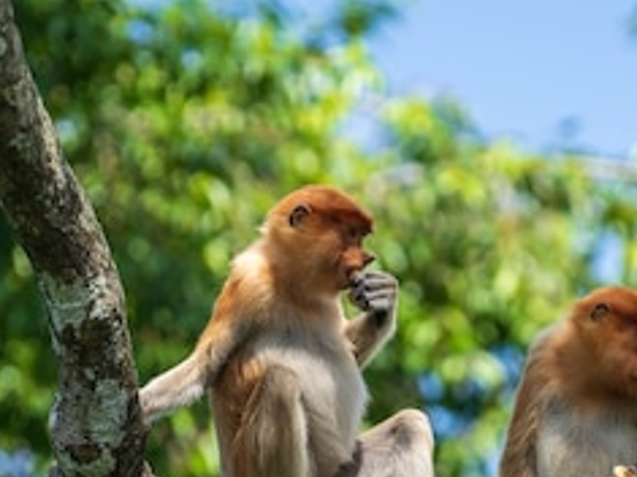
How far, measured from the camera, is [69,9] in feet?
50.8

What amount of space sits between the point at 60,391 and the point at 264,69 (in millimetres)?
12041

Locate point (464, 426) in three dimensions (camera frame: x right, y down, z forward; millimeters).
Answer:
(609, 784, 18752)

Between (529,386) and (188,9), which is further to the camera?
(188,9)

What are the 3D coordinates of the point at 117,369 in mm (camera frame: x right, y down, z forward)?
(-256, 168, 5749)

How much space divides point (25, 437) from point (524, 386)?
8513 millimetres

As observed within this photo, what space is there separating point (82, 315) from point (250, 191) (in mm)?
12085

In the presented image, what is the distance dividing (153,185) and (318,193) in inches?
314

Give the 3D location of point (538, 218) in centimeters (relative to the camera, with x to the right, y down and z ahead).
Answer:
(91, -8, 1869)

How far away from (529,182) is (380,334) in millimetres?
9383

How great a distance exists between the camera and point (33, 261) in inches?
218

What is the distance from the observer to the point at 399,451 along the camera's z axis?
9251 millimetres

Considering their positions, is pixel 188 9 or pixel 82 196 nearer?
pixel 82 196

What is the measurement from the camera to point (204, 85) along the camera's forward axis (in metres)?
17.3

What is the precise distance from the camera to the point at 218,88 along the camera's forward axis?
17.7 metres

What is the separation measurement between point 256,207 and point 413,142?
5.58 feet

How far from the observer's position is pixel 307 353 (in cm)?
943

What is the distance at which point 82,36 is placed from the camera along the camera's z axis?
608 inches

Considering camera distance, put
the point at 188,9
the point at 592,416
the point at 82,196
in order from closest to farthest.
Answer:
the point at 82,196
the point at 592,416
the point at 188,9

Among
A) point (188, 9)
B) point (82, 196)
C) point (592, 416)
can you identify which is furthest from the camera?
point (188, 9)

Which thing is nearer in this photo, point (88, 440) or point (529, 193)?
point (88, 440)

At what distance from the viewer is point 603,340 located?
8777 mm

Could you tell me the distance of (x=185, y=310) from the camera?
15.5 metres
